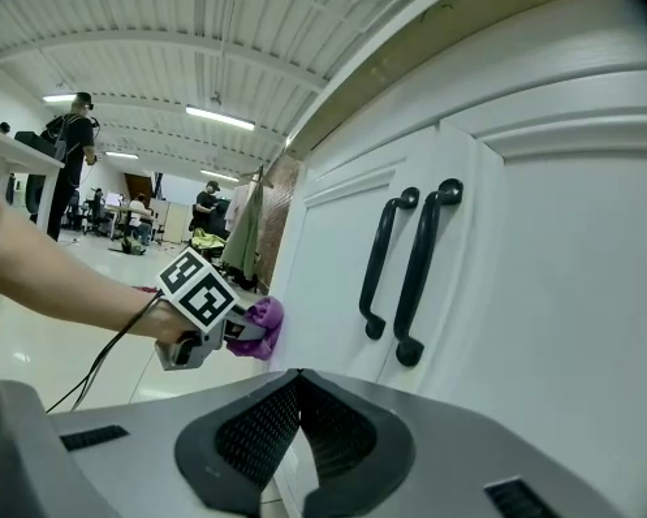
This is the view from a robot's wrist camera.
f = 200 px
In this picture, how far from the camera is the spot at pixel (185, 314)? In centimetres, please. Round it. 19 cm
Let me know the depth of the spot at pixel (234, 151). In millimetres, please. 3987 mm
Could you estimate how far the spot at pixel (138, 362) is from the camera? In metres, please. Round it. 0.50 m
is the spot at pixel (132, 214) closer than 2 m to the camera no
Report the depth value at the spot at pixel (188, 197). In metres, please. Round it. 4.66 m
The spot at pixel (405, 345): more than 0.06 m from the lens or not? yes
